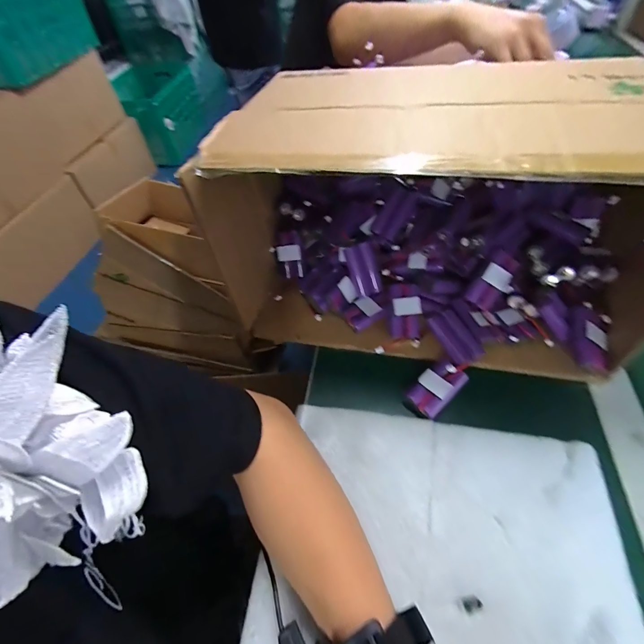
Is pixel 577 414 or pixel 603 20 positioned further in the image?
pixel 603 20

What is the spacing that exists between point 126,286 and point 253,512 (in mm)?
735

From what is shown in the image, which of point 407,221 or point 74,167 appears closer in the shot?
point 407,221

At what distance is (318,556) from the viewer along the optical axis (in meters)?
0.249

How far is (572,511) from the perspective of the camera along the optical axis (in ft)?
0.917

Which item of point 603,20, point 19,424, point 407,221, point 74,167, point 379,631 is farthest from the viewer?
point 74,167

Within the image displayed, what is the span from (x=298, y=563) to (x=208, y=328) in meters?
0.705

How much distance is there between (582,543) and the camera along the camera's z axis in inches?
10.54

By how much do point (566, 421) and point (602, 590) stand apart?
0.463ft

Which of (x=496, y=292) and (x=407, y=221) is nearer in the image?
(x=496, y=292)

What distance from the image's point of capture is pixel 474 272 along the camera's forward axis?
0.400m

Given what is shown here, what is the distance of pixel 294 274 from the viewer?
475 mm

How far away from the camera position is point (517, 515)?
0.280m

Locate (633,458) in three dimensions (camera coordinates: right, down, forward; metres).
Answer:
(0.293, 0.128, 0.314)

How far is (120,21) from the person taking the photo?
195.3 centimetres

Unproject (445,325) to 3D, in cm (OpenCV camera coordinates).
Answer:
(14.6, 0.4, 39.6)

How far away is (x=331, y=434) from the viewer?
13.31 inches

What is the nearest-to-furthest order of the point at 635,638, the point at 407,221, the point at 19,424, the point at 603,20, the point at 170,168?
the point at 19,424
the point at 635,638
the point at 407,221
the point at 603,20
the point at 170,168

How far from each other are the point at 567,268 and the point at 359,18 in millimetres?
508

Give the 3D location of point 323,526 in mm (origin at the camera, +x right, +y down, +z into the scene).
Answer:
(1, 157, 257)

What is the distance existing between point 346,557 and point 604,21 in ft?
5.738

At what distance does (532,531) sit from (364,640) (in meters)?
0.164

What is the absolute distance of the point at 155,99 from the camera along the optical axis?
2014mm
